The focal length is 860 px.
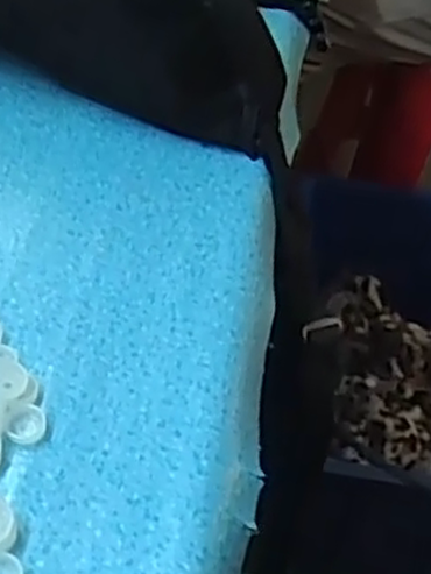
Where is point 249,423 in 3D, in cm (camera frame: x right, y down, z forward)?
(1.4, 5.8, 37.0)

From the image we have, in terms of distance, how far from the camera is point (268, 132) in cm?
49.0

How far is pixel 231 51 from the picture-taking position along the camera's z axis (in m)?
0.479

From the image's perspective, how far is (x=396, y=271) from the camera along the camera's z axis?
133.7 cm

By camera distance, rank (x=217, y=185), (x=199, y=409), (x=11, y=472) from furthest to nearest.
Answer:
1. (x=217, y=185)
2. (x=199, y=409)
3. (x=11, y=472)

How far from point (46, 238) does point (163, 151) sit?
97mm

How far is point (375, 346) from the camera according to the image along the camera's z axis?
3.821 feet

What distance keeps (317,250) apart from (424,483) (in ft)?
1.538

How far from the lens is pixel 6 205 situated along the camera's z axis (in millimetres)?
435

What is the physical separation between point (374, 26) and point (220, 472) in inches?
31.92

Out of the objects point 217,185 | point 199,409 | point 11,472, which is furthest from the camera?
point 217,185

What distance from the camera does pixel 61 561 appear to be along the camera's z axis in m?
0.304

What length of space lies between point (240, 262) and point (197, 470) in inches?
4.82

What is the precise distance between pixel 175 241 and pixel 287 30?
0.249 metres

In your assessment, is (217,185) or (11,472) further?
(217,185)

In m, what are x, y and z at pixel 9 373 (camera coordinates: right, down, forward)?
(-0.086, 0.036, 0.352)

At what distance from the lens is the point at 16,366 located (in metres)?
0.352

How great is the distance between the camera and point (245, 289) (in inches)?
16.36

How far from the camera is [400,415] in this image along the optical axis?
112.3 cm

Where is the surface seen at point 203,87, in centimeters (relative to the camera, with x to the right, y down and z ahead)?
(-0.7, -11.2, 48.1)

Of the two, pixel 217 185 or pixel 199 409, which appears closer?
pixel 199 409

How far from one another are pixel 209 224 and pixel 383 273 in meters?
0.931
